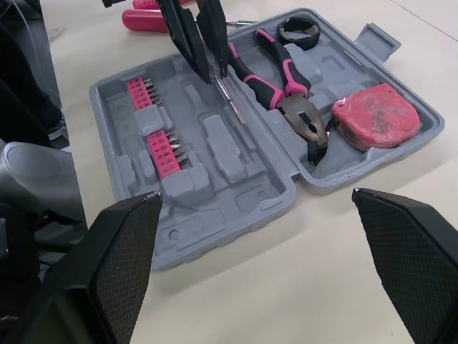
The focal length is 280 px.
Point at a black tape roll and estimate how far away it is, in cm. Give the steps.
Location: (293, 26)
Endpoints: (277, 27), (318, 37)
Span in pixels = √((318 - 277)² + (37 - 27)²) = 42 px
Physical span ≈ 4.4 cm
Distance = focal length · physical span / span in pixels = 280 · 4.4 / 42 = 29.3 cm
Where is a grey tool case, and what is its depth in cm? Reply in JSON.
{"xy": [234, 186], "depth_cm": 21.3}
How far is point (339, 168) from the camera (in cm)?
21.4
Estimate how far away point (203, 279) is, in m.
0.191
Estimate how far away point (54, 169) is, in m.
0.380
